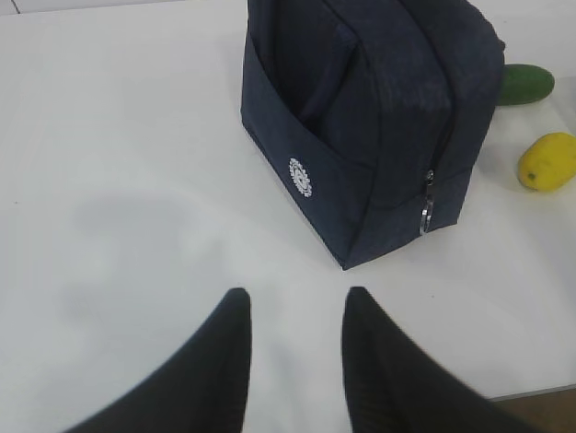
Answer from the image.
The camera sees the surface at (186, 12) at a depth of 0.616 m.
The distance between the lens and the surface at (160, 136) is 0.482 m.
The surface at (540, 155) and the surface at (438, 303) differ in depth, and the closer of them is the surface at (438, 303).
